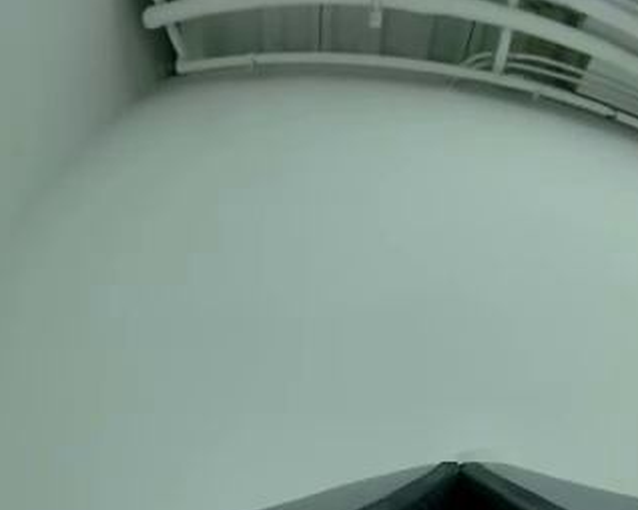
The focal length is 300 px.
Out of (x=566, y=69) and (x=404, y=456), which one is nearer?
(x=404, y=456)

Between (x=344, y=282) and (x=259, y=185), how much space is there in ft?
1.364

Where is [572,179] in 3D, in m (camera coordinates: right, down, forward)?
(0.869, -0.326, 0.841)

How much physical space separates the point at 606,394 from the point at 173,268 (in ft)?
4.349

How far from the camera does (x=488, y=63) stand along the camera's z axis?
104.2cm

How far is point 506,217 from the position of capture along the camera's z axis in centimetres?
81.8

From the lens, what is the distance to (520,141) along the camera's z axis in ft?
3.086

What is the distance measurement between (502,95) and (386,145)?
23.56 inches

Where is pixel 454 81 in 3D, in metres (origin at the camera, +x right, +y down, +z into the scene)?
(0.485, -0.735, 1.111)

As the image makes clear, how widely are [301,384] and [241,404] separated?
16.4 centimetres

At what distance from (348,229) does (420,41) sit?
107.1 cm

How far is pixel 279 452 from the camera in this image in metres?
0.673

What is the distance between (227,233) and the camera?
37.44 inches

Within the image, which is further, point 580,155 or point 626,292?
point 580,155

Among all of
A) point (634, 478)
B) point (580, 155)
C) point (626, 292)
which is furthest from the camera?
point (580, 155)

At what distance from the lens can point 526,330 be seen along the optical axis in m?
0.665

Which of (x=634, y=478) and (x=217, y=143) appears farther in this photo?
(x=217, y=143)

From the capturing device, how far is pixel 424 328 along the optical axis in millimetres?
728

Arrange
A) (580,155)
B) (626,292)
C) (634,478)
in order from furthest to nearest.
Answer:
(580,155)
(626,292)
(634,478)

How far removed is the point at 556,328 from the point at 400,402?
0.499 m

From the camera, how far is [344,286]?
2.686 feet

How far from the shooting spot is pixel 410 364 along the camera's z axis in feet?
2.284

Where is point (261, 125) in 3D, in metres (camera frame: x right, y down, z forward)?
(-0.214, -0.448, 1.117)
